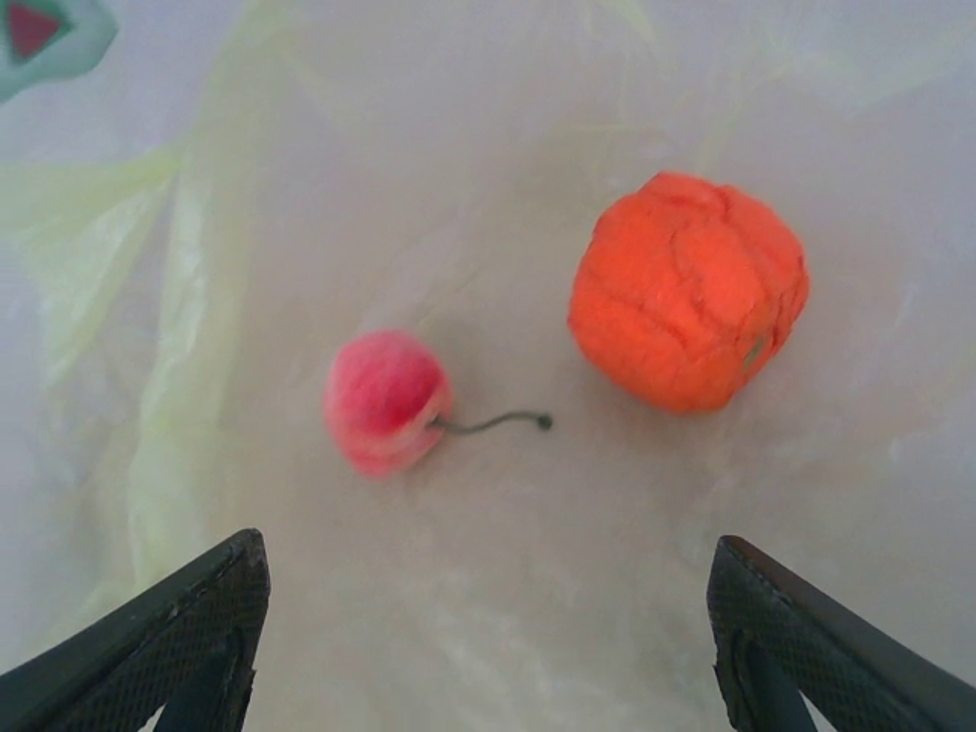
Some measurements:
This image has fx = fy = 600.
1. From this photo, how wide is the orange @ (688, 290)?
0.057 m
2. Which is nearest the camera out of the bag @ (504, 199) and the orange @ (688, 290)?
the orange
